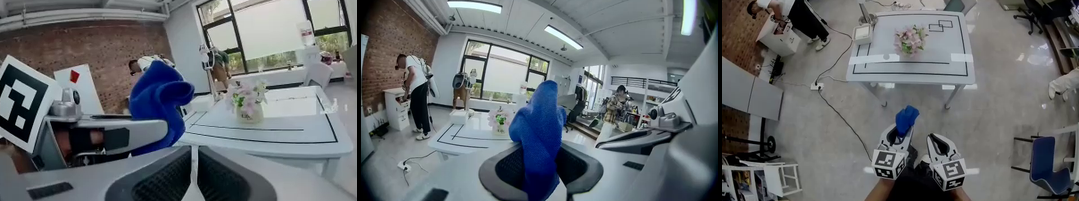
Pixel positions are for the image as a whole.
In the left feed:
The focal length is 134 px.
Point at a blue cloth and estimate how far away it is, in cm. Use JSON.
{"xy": [157, 104], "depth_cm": 16.1}
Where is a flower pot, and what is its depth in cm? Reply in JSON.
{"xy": [248, 102], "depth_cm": 51.5}
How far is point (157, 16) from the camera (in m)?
3.399
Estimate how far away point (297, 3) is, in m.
2.341
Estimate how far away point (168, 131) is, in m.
0.164
